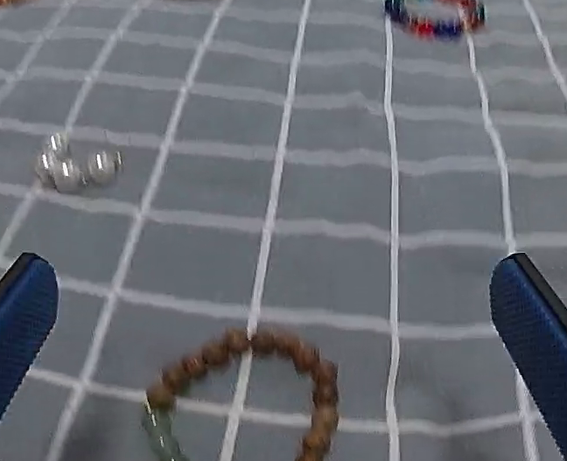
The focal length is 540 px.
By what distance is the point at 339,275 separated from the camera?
0.641ft

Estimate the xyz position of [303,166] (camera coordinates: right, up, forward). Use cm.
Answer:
(0.8, 2.7, 22.5)

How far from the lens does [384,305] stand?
0.189 m

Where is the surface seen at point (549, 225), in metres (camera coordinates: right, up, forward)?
(0.111, -0.002, 0.208)

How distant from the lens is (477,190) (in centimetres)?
21.8

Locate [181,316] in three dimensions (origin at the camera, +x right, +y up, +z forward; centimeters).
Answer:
(-3.5, -3.0, 18.3)

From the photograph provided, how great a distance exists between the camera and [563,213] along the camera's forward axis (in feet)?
0.691

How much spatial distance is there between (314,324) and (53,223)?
109 millimetres

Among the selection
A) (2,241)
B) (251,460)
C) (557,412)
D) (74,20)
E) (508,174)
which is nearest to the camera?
(557,412)

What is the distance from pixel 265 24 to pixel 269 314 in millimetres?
178

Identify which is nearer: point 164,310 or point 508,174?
point 164,310

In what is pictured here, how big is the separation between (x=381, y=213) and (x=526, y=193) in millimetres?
66

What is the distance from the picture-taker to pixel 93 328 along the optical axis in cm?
17.7

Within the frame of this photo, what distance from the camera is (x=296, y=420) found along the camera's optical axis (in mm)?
162

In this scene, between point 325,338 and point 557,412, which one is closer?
point 557,412

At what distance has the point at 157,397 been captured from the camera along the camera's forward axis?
15.9cm

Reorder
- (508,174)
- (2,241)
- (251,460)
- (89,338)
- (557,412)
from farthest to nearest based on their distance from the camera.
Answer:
(508,174)
(2,241)
(89,338)
(251,460)
(557,412)

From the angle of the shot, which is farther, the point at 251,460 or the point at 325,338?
the point at 325,338

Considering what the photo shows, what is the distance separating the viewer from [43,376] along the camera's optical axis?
0.538ft

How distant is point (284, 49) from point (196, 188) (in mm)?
104

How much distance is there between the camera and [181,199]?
0.213m

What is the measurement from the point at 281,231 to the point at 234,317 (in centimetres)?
4.0

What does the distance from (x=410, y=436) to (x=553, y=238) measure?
0.103 m
